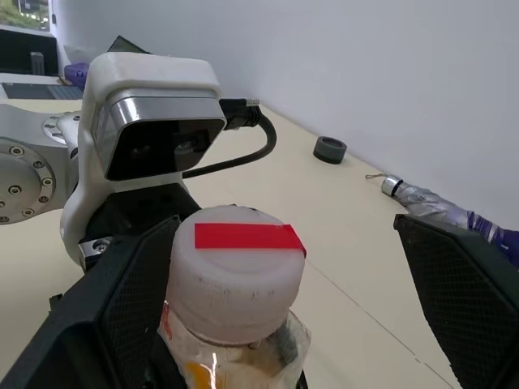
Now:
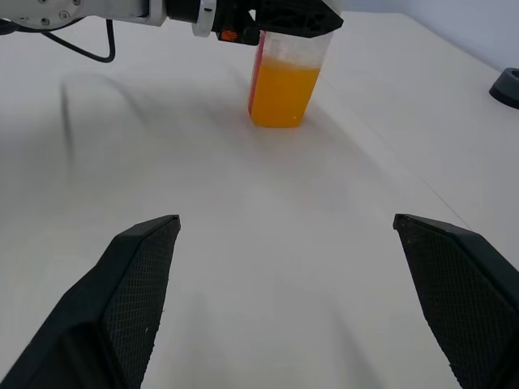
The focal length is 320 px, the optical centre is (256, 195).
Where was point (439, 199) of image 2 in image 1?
hidden
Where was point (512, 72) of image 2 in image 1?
[323, 139]
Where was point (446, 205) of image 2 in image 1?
hidden
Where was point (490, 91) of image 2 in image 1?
[313, 153]
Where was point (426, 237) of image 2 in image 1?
on the gripper
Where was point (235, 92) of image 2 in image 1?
hidden
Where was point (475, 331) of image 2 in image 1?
on the gripper
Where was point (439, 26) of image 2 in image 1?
[276, 108]
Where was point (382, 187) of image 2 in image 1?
hidden
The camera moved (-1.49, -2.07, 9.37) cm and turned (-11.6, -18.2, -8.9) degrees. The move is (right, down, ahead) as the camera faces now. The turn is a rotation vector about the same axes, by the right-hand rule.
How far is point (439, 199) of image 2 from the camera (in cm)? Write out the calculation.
In image 1: hidden, so can't triangulate
Estimated depth: about 29.1 cm
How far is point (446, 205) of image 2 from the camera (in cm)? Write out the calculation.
In image 1: hidden, so can't triangulate
Estimated depth: about 28.8 cm
